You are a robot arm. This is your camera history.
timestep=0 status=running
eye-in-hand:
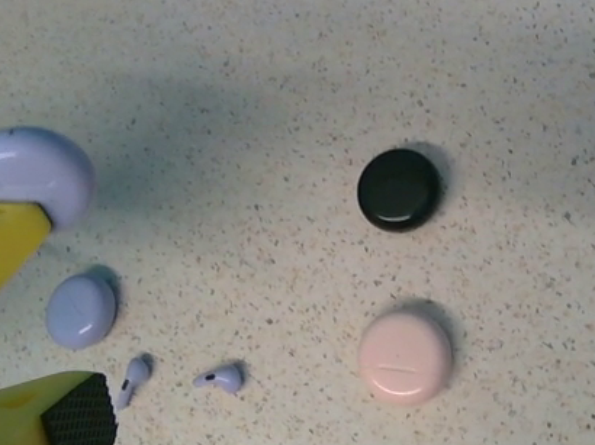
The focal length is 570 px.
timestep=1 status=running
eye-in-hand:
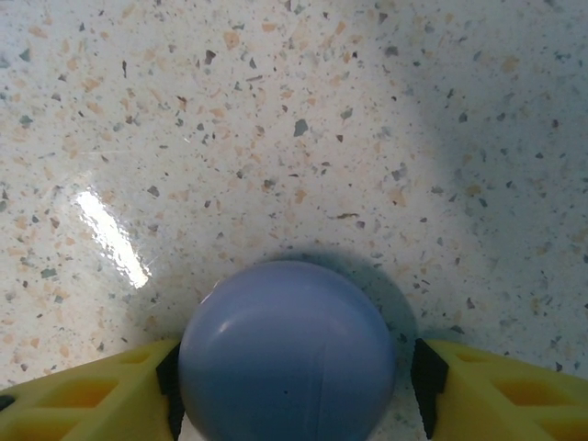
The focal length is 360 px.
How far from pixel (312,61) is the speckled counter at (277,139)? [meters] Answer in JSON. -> {"answer_m": 0.021}
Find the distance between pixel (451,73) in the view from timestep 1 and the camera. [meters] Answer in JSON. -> {"answer_m": 0.088}
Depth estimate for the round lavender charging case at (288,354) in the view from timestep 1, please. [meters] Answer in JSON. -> {"answer_m": 0.074}
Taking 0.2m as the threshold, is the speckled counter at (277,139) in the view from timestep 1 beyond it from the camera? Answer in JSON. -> {"answer": false}
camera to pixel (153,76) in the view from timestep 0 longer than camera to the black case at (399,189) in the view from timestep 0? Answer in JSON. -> {"answer": true}
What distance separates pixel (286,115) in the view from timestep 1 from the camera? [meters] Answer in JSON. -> {"answer_m": 0.088}
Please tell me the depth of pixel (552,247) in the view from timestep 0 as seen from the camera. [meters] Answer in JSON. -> {"answer_m": 0.290}
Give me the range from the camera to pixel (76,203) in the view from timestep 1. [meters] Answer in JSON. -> {"answer_m": 0.090}
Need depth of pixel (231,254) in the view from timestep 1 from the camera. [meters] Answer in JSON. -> {"answer_m": 0.092}
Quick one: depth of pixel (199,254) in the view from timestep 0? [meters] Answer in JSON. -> {"answer_m": 0.384}
